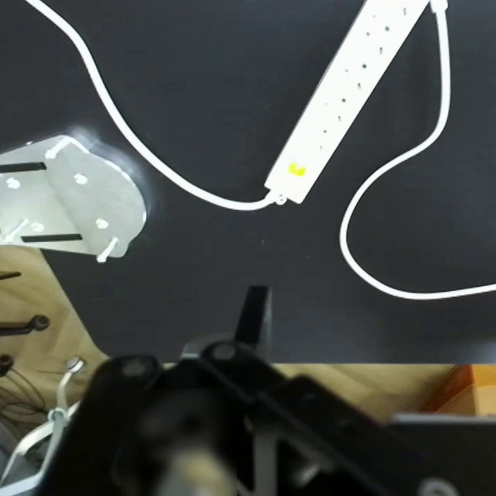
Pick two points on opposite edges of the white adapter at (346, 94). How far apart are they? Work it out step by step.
Real size ≈ 5.1 cm
Edge pixels: (321, 79), (363, 104)
Apparent size = √((363 − 321)² + (104 − 79)²) = 49 px
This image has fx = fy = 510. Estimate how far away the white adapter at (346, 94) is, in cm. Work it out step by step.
Distance from the camera = focal length × real size / apparent size = 510 × 5.1 / 49 = 53.1 cm
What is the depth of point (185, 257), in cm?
73.8
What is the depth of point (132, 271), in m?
0.768
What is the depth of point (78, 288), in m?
0.806
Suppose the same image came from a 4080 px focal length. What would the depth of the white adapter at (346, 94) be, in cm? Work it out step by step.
Distance from the camera = focal length × real size / apparent size = 4080 × 5.1 / 49 = 424.7 cm
